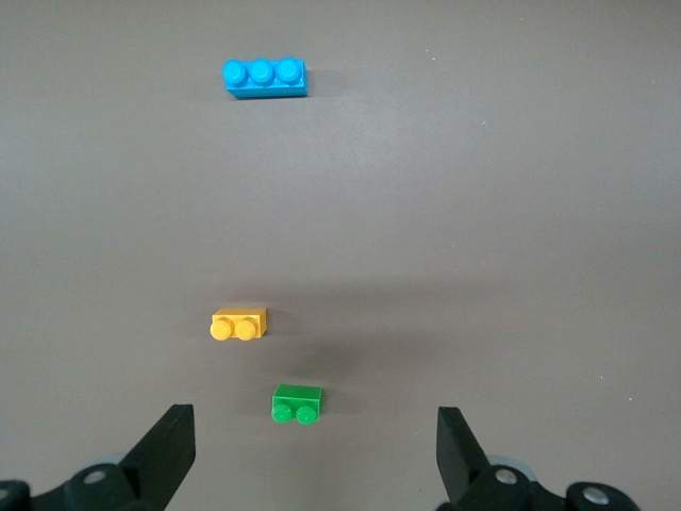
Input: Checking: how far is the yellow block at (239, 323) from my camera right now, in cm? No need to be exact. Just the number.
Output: 52
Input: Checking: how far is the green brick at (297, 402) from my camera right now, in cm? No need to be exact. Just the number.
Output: 54
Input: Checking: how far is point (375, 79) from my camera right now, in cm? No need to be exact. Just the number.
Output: 52
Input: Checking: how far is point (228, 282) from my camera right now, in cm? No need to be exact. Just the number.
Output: 56
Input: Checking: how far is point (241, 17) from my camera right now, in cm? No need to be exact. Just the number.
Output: 51
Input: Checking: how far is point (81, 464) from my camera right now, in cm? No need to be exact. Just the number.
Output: 60
